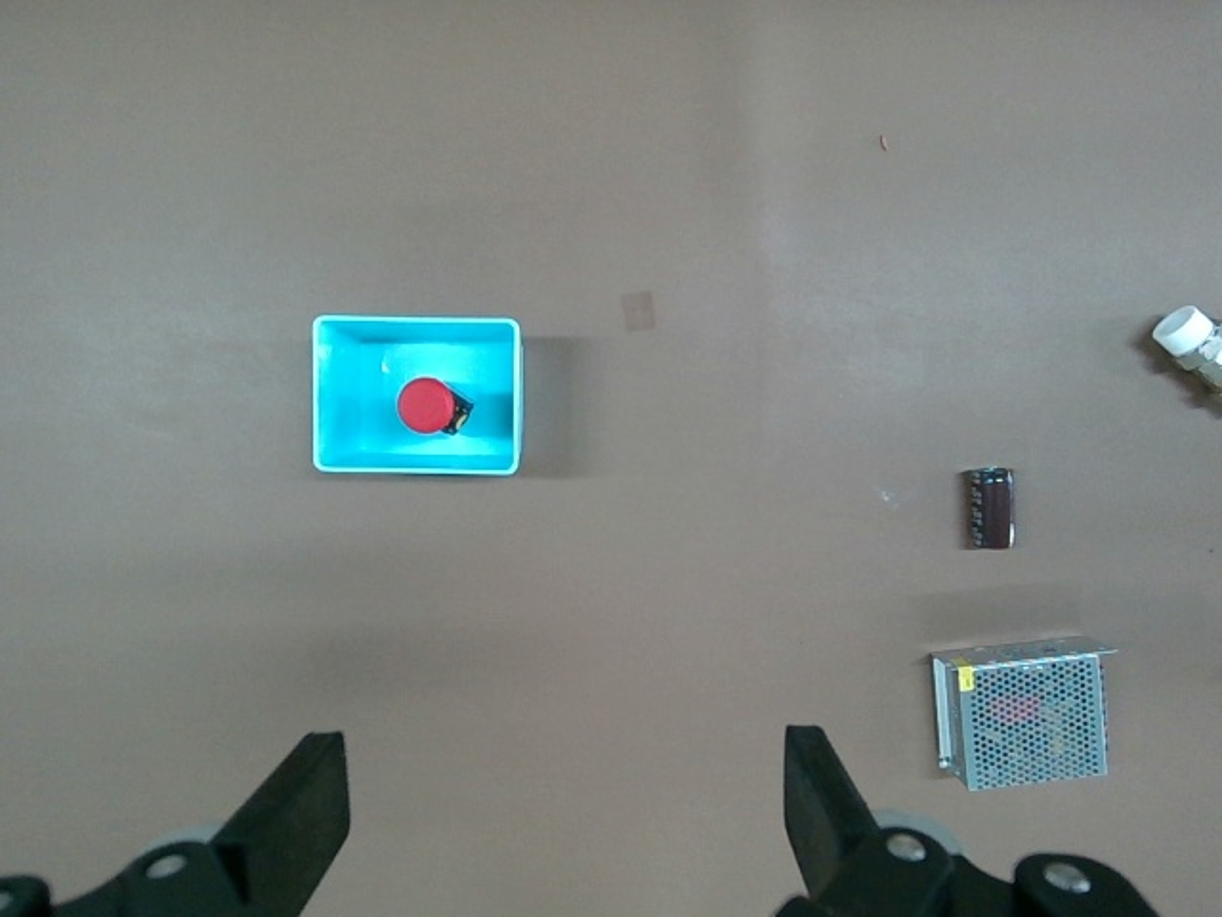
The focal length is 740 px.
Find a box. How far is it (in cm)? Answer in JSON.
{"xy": [417, 331], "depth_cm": 53.5}
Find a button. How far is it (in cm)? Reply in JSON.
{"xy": [424, 402], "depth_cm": 50.5}
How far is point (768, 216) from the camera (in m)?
0.57
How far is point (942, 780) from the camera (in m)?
0.60
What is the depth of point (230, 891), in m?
0.10
